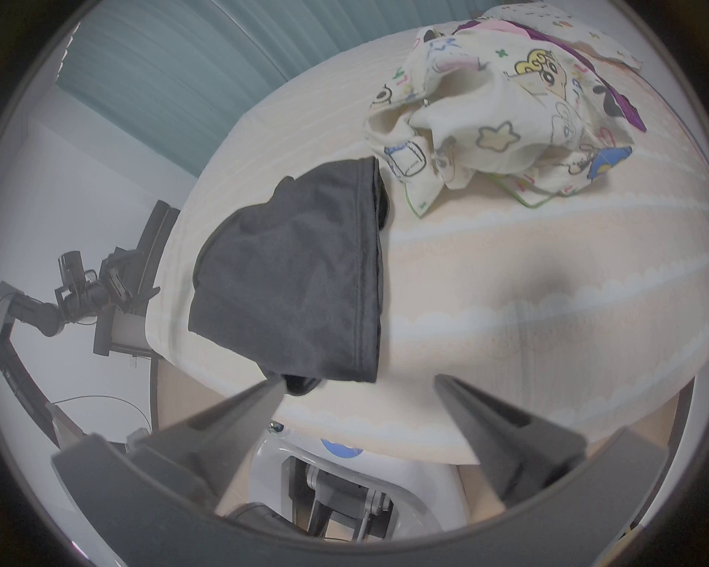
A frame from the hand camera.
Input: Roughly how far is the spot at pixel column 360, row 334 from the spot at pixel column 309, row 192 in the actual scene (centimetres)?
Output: Around 15.2 cm, point to point.
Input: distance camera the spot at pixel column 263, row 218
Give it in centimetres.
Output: Maybe 21.5 cm.
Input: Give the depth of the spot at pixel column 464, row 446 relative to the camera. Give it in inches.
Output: I'd say 3.7 in.
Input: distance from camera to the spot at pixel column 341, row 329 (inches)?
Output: 5.4 in or so.
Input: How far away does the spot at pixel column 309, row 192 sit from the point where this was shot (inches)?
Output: Around 7.4 in.
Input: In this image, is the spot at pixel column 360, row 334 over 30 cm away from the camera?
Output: no
